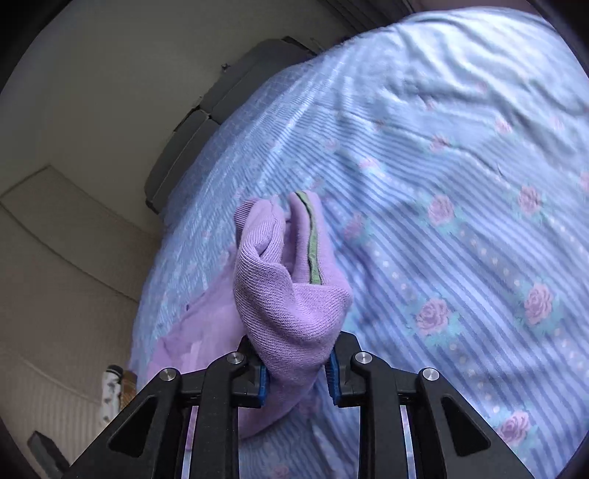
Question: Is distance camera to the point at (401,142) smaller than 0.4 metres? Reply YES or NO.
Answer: YES.

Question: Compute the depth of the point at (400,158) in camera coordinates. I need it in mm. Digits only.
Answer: 167

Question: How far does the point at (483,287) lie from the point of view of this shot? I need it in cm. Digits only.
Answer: 9.2

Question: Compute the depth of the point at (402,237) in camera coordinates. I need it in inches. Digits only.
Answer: 5.5

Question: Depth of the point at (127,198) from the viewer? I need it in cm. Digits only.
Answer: 178.5

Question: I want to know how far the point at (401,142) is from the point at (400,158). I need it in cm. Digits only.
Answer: 2.3

